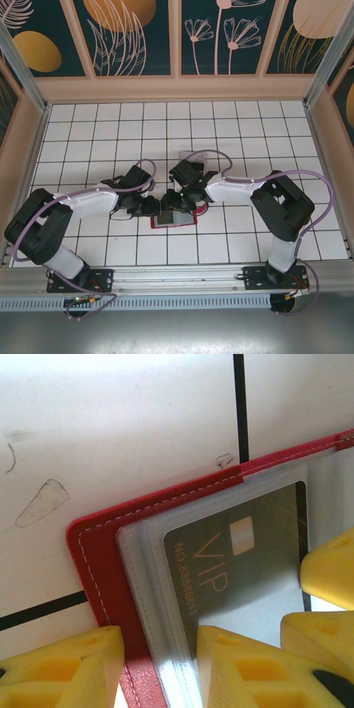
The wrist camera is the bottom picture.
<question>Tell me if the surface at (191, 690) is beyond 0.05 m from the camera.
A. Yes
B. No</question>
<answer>A</answer>
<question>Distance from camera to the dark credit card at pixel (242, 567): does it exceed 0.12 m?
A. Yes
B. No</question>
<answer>B</answer>
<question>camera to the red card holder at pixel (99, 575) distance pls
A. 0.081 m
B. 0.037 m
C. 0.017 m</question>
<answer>A</answer>
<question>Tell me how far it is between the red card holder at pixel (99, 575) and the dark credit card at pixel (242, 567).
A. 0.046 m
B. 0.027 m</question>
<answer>A</answer>
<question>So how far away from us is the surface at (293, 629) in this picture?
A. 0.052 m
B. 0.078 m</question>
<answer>B</answer>
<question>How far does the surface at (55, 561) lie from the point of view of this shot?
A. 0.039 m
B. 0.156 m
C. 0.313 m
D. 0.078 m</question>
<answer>D</answer>
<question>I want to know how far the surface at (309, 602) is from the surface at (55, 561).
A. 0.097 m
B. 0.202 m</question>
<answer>A</answer>
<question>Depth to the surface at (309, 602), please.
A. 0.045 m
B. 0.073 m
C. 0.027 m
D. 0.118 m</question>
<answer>D</answer>
